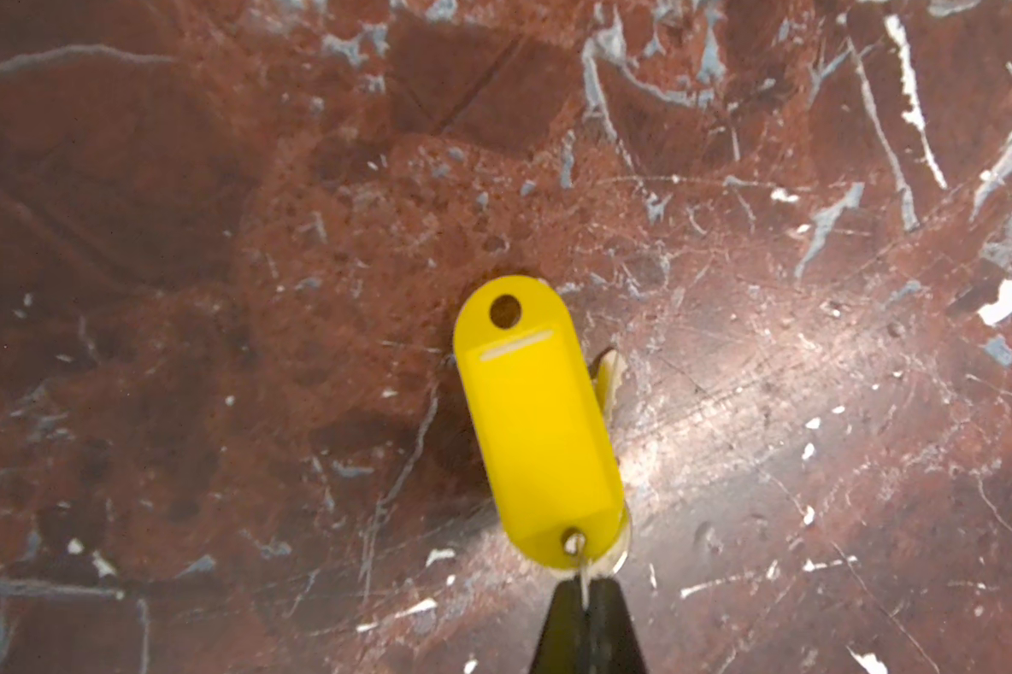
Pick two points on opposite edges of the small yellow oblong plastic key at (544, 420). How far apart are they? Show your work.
Real span: about 2.1 cm
Opposite edges: (479, 439), (598, 405)
Span in the image = sqrt((598 - 479)^2 + (439 - 405)^2) = 124 px
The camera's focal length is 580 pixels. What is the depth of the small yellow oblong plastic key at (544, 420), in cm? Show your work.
Depth = focal length * real span / span in the image = 580 * 2.1 / 124 = 9.8 cm
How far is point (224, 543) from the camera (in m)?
0.109
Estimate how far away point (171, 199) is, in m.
0.098
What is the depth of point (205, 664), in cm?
11.3
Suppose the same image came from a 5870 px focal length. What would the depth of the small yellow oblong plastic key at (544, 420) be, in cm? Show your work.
Depth = focal length * real span / span in the image = 5870 * 2.1 / 124 = 99.4 cm
